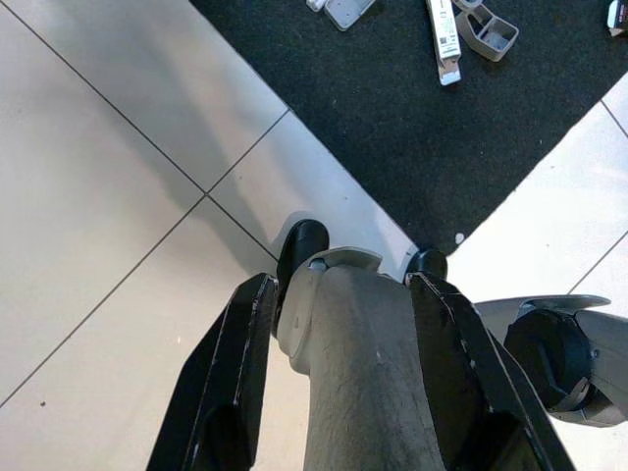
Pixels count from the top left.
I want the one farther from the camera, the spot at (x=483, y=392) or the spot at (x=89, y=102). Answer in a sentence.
Of the pair the spot at (x=483, y=392) and the spot at (x=89, y=102), the one farther out is the spot at (x=89, y=102).
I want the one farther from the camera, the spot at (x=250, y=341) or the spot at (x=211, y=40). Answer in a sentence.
Of the pair the spot at (x=250, y=341) and the spot at (x=211, y=40), the one farther out is the spot at (x=211, y=40).
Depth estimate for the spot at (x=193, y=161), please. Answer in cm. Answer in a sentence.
The range from the camera to the spot at (x=193, y=161) is 59 centimetres.
